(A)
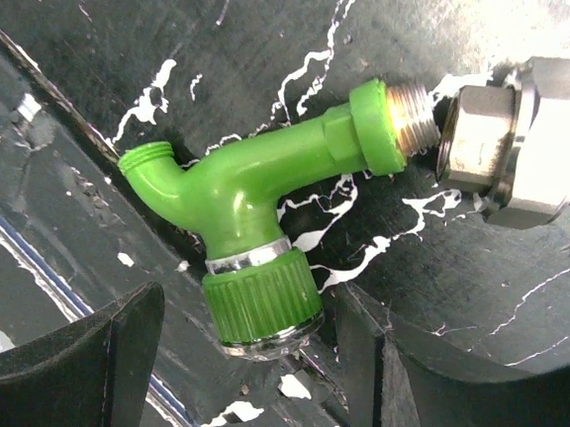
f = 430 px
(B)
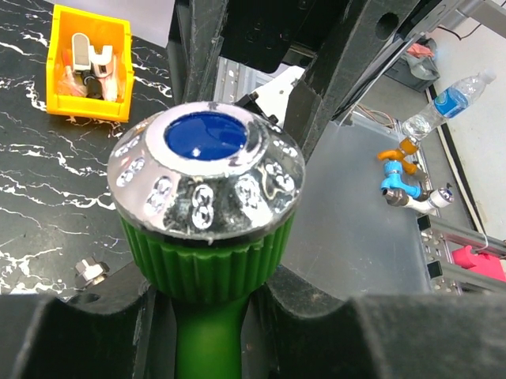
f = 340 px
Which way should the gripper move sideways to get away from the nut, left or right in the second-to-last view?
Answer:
left
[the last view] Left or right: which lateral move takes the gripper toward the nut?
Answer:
left
